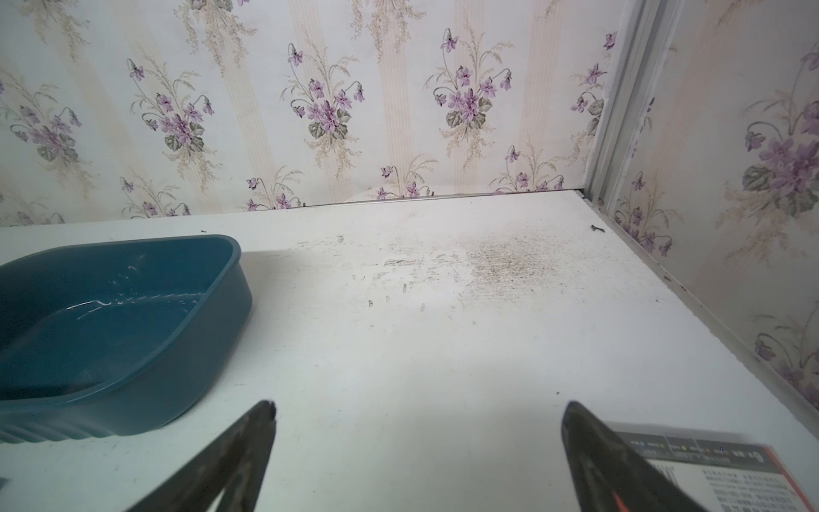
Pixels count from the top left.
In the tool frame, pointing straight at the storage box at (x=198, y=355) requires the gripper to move down.
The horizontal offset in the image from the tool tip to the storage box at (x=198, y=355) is 0.159 m left.
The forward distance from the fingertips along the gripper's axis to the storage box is 0.094 m.
